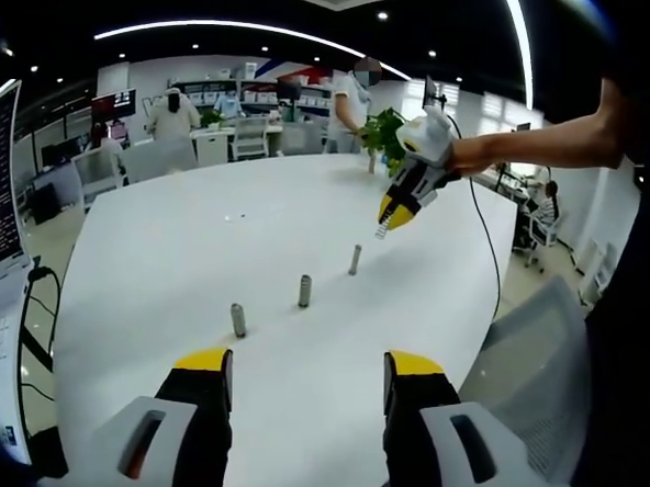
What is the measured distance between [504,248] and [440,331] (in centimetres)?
53.6

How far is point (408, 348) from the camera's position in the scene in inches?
11.42

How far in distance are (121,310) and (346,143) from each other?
1.626m

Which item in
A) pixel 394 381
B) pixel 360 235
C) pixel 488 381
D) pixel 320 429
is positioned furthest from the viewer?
pixel 360 235

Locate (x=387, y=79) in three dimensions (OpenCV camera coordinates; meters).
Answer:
(1.813, -4.641, 5.218)

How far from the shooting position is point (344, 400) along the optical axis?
0.219m

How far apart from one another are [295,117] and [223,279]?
14.138ft

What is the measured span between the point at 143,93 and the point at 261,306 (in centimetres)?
587.5

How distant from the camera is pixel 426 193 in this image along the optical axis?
315 millimetres

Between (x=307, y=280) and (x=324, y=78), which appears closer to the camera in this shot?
(x=307, y=280)

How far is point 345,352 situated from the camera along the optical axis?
0.278 meters

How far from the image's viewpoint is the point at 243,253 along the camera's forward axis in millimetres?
431

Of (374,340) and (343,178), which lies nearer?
(374,340)

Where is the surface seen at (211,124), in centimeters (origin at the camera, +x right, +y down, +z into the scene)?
(-170.0, -182.8, 289.3)

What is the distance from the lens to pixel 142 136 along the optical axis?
3.596 meters

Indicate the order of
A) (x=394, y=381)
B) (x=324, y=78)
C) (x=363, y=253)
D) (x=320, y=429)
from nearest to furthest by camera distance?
(x=394, y=381) < (x=320, y=429) < (x=363, y=253) < (x=324, y=78)

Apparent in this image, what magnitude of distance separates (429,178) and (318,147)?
3.395 m

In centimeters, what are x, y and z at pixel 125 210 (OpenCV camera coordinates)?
(-63.8, -11.3, 53.8)

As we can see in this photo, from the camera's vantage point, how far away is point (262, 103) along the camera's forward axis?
4848mm

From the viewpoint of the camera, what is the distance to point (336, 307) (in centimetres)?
34.7

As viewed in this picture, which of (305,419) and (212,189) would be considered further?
(212,189)

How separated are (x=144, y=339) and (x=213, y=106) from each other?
223.91 inches

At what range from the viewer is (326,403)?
0.706 ft
